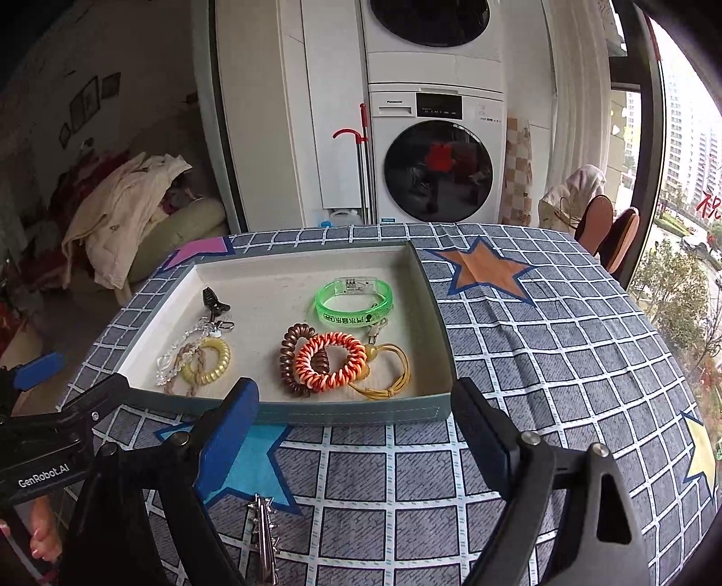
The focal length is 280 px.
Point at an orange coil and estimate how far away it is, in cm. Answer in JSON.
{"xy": [319, 381], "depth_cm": 18.7}
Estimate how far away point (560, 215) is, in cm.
74.4
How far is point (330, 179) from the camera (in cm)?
123.4
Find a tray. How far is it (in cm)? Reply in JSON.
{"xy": [269, 290], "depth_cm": 31.8}
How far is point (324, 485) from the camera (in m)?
0.148
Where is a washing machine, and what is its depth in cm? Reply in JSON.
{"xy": [440, 139], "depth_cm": 98.9}
